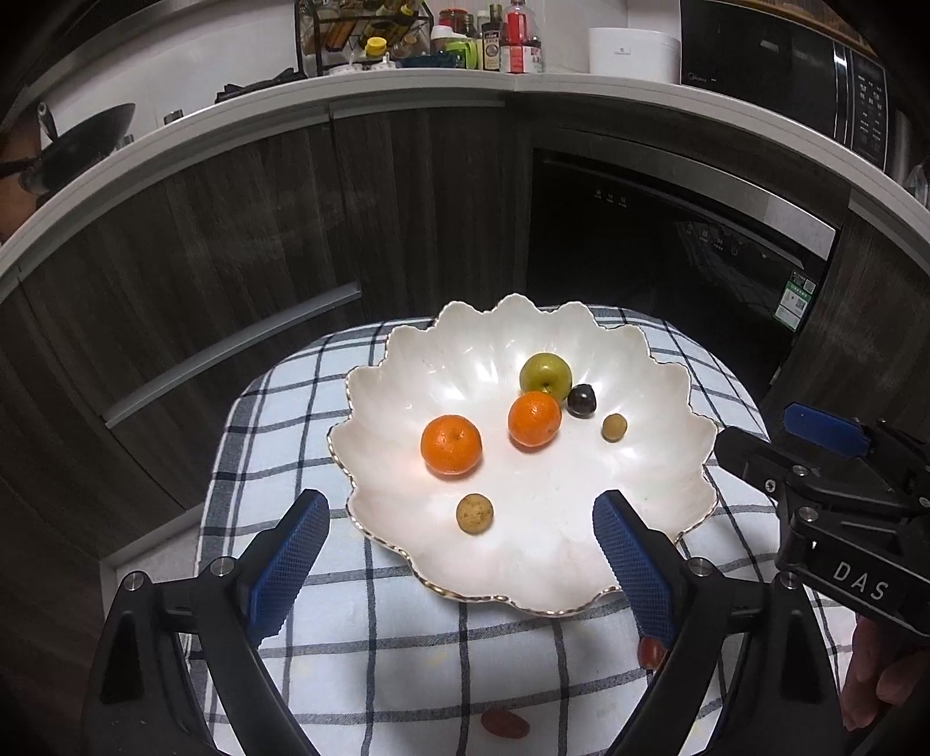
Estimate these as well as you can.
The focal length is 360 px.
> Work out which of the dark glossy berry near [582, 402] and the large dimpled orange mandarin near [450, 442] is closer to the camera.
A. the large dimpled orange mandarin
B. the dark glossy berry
A
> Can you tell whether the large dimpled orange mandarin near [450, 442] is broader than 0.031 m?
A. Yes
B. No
A
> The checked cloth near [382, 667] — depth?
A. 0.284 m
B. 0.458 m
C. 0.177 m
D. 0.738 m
C
